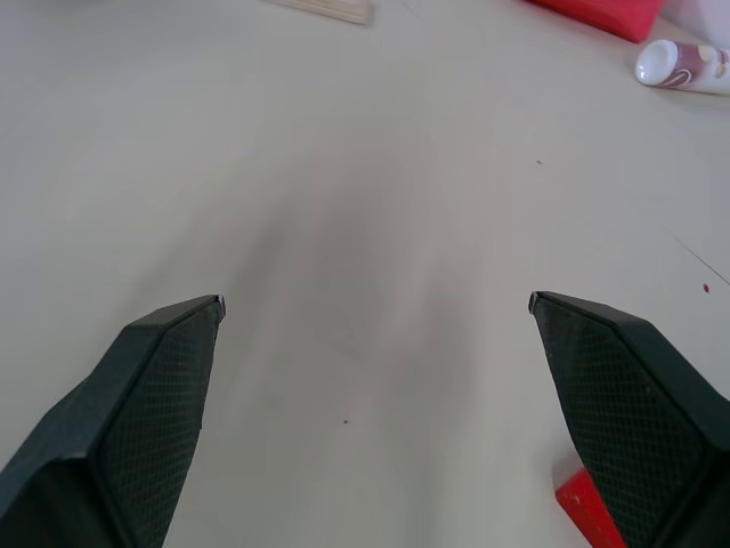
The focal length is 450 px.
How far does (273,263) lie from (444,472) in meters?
0.101

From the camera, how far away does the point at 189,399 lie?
8.0cm

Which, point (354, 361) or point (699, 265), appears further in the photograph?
point (699, 265)

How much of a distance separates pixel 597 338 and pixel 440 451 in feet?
0.289

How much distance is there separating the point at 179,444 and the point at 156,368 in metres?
0.016

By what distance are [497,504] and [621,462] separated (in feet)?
0.280

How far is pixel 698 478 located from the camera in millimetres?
56

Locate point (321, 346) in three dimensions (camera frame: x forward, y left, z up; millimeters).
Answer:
(164, 14, -27)

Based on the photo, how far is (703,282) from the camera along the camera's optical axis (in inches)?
9.20

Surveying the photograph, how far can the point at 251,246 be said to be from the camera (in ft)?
0.617

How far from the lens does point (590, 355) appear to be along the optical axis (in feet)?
0.257

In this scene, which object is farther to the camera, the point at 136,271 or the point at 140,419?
the point at 136,271

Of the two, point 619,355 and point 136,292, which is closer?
point 619,355

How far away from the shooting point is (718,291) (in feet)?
0.757

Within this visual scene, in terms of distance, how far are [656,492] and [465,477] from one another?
0.298 feet

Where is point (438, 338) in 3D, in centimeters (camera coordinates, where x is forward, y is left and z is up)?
(17.7, -3.1, -2.5)

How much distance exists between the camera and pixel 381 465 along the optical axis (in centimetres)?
14.2

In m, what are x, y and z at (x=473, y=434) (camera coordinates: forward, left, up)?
(0.154, -0.040, -0.055)

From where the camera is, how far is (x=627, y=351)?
6.8cm

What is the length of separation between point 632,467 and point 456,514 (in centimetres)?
8.5

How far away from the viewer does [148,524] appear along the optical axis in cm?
6.5

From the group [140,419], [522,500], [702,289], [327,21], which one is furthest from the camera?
[327,21]

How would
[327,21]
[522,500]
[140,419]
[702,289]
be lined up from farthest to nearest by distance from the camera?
1. [327,21]
2. [702,289]
3. [522,500]
4. [140,419]
